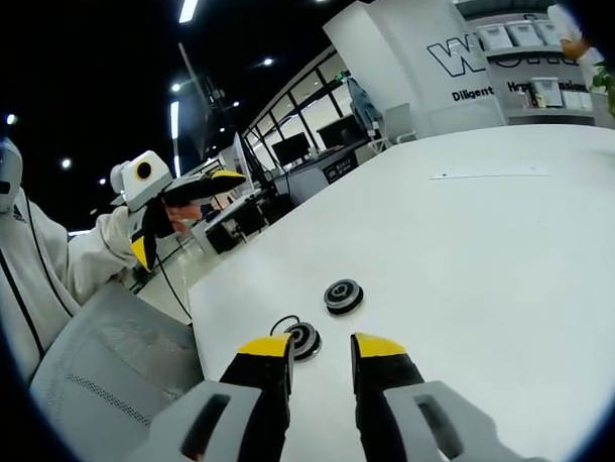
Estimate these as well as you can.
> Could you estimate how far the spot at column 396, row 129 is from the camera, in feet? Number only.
6.7
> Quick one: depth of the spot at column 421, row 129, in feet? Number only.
6.2
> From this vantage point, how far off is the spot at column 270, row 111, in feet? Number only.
14.8
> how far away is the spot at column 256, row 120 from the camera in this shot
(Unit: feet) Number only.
15.5
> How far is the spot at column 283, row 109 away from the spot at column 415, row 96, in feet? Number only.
10.8
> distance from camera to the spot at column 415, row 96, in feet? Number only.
5.8
